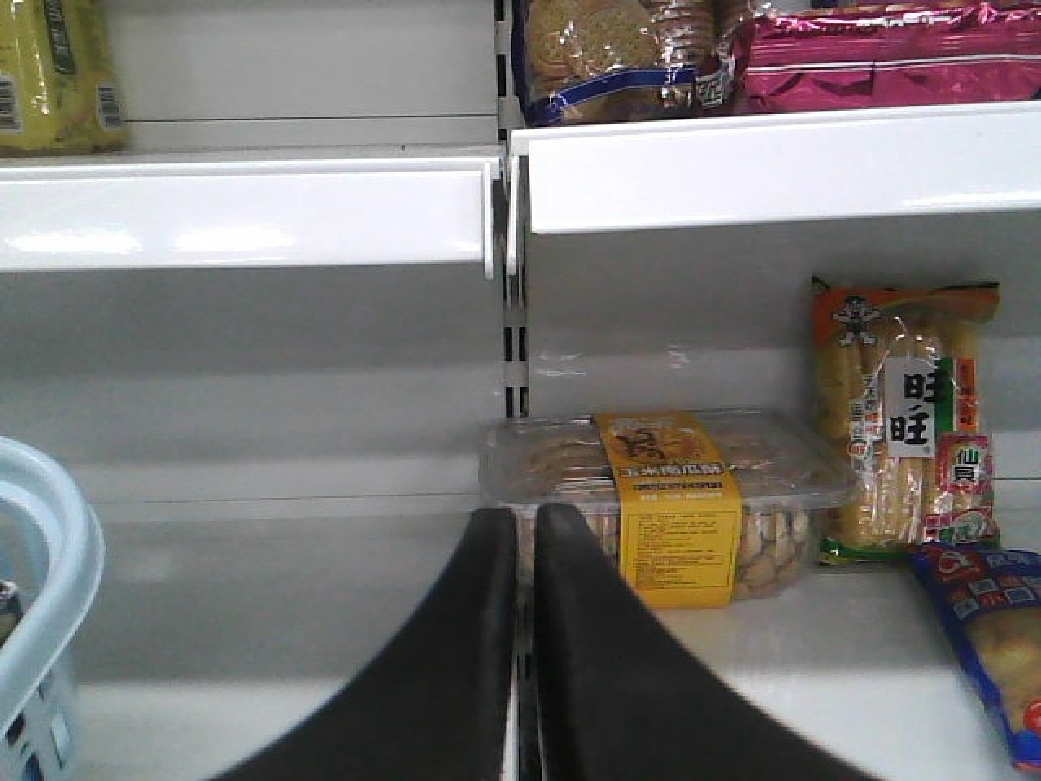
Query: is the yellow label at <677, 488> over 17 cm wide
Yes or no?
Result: no
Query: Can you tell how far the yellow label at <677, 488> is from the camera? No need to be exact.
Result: It's 50 cm away.
